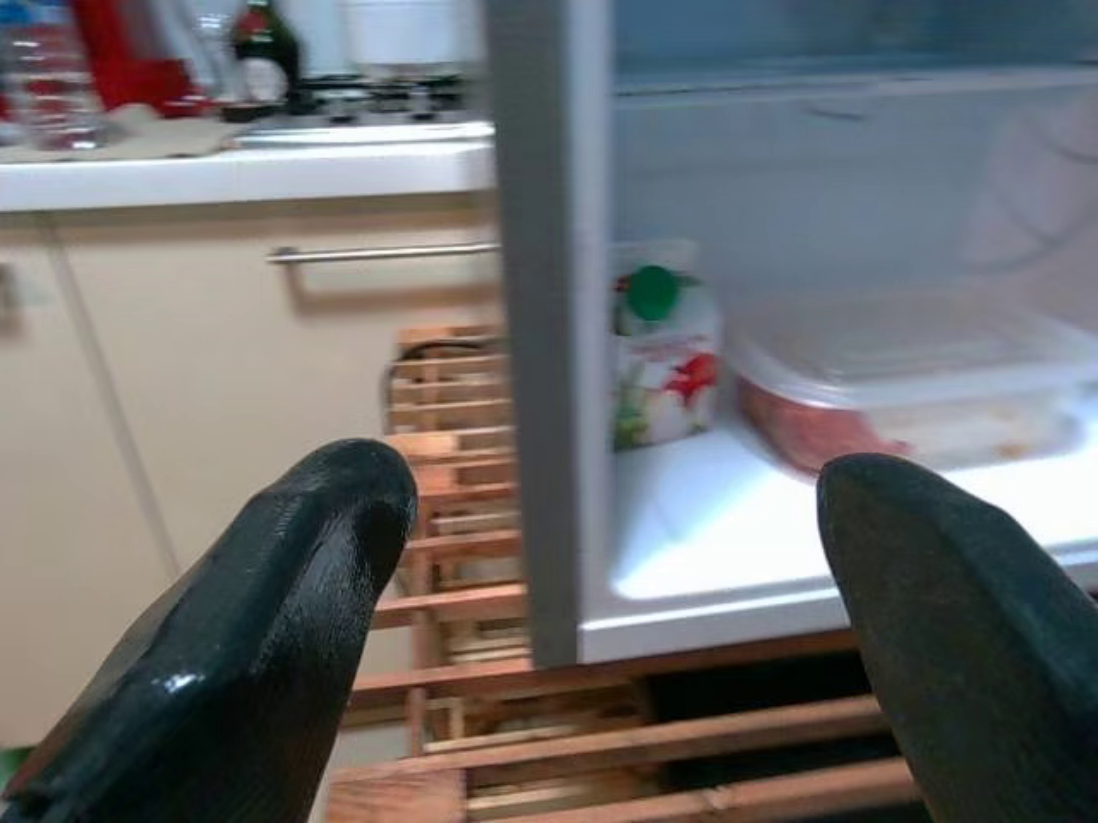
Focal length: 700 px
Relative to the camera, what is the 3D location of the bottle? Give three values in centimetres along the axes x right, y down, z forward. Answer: [-38.6, -48.4, 91.6]
